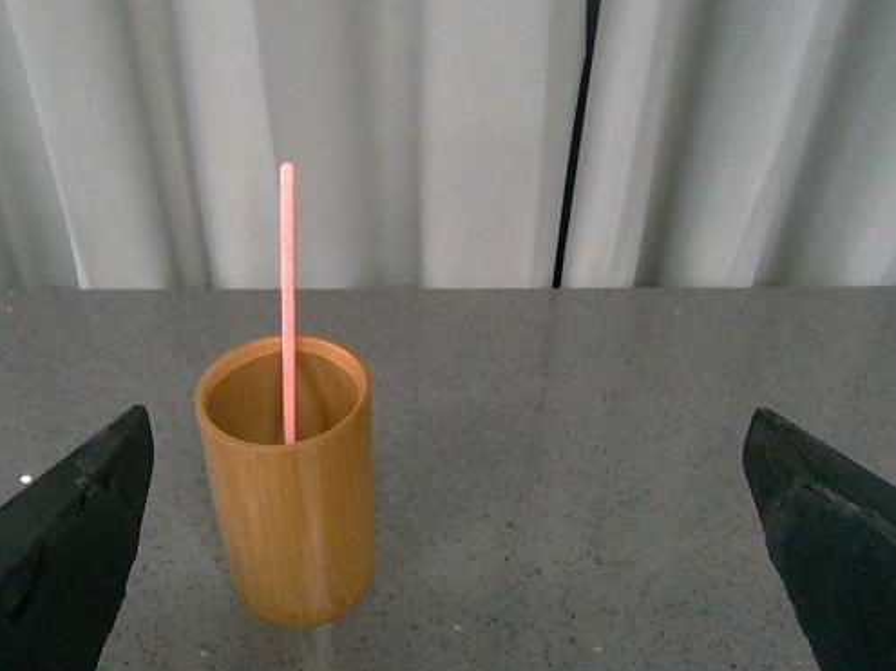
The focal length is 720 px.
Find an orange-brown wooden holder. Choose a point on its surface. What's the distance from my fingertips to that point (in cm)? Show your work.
Where the fingertips would meet: at (432, 427), depth ~ 10.0 cm
Orange-brown wooden holder: at (295, 505), depth ~ 31.8 cm
Forward = object depth - fingertip depth = 31.8 - 10.0 = 21.8 cm
Right of the fingertips ~ -4.3 cm
Down from the fingertips ~ 8.3 cm
Straight-line distance = sqrt(forward**2 + right**2 + down**2) = sqrt(21.8**2 + (-4.3)**2 + 8.3**2) = 23.7 cm
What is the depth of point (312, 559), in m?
0.34
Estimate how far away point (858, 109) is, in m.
0.60
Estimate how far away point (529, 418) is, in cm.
50.0
